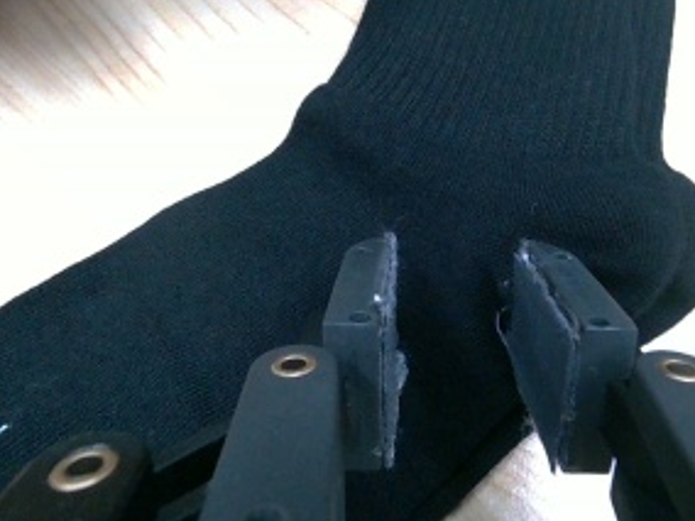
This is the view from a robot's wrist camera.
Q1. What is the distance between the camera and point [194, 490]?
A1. 6 cm

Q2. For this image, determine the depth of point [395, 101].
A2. 13 cm

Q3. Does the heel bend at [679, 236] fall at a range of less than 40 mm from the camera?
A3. Nope

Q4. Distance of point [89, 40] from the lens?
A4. 16 cm

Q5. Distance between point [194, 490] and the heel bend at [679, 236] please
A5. 10 cm

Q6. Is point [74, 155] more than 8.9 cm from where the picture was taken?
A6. Yep

